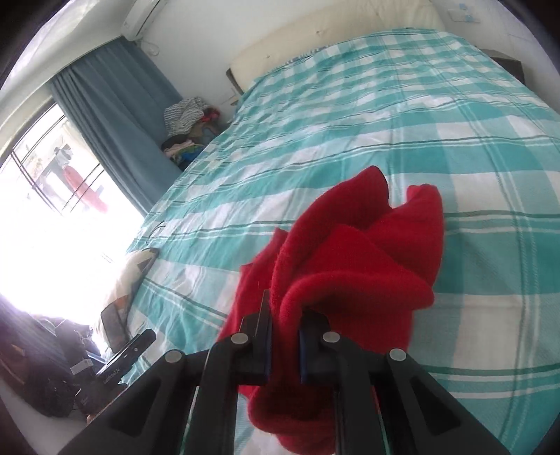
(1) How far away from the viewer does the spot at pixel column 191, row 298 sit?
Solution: The spot at pixel column 191, row 298 sits about 0.386 meters away.
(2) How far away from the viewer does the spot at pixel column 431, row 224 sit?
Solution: The spot at pixel column 431, row 224 sits about 0.138 meters away.
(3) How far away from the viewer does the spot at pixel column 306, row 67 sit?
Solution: The spot at pixel column 306, row 67 sits about 0.987 meters away.
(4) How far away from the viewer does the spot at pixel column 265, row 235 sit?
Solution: The spot at pixel column 265, row 235 sits about 0.361 meters away.
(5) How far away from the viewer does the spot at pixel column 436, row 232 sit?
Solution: The spot at pixel column 436, row 232 sits about 0.135 meters away.
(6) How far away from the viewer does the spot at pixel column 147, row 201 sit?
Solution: The spot at pixel column 147, row 201 sits about 1.685 meters away.
